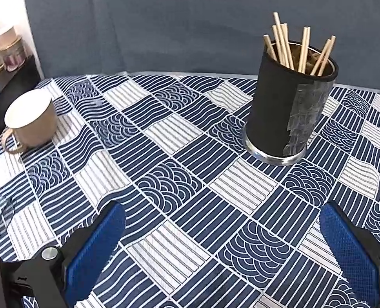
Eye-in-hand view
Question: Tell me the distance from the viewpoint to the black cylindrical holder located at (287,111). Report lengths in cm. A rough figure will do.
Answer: about 29 centimeters

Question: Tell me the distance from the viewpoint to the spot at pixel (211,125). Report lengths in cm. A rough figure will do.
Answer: about 42 centimeters

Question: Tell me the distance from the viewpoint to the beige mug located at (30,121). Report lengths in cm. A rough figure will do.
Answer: about 33 centimeters

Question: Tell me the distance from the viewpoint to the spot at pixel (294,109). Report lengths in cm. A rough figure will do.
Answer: about 28 centimeters

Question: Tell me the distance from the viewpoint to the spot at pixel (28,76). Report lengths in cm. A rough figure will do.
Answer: about 49 centimeters

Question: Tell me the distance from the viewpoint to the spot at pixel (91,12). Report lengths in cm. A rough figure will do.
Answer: about 41 centimeters

